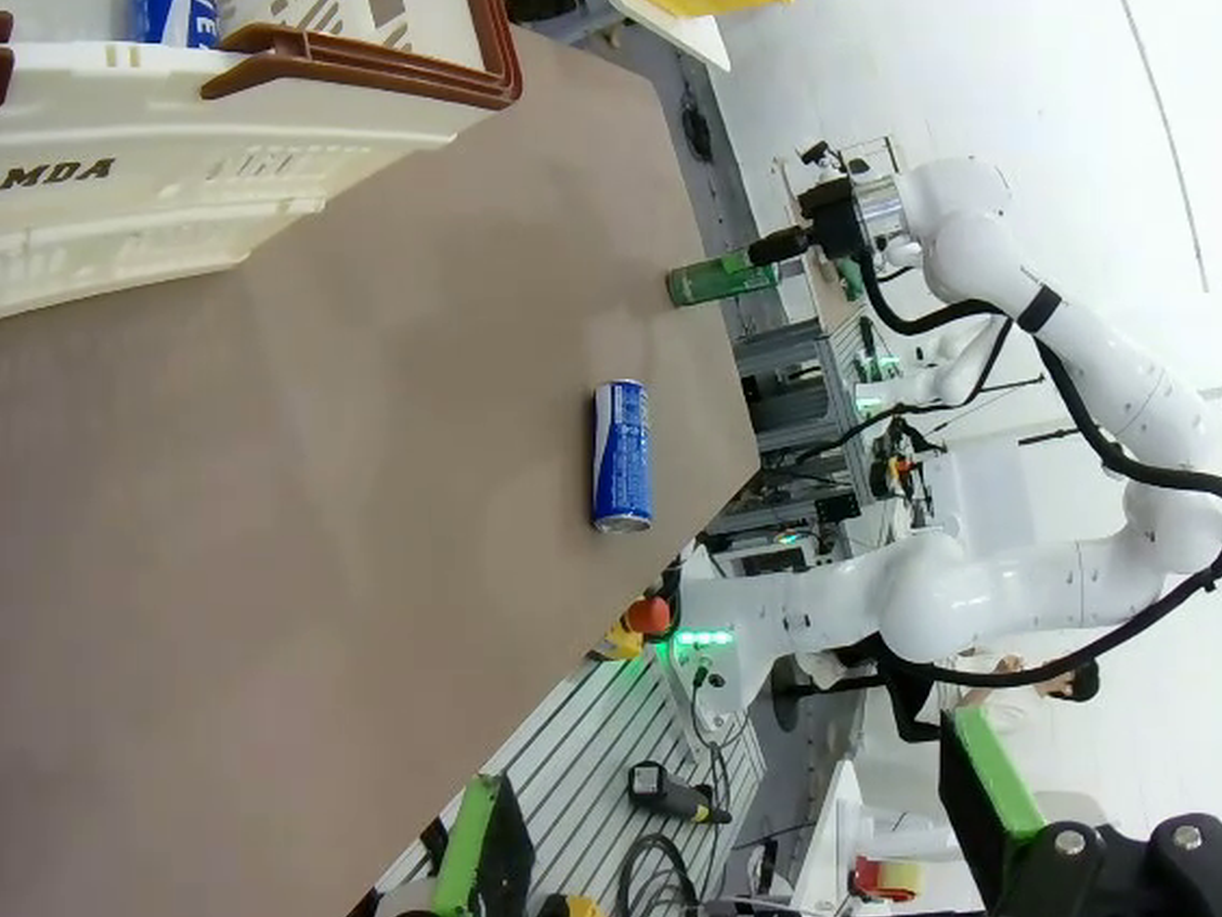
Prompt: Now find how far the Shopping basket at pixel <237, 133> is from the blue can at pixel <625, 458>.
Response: 49.5 cm

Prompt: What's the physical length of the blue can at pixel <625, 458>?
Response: 13.7 cm

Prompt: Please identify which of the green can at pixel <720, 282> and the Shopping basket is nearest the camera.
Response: The Shopping basket

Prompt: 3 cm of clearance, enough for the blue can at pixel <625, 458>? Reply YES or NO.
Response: NO

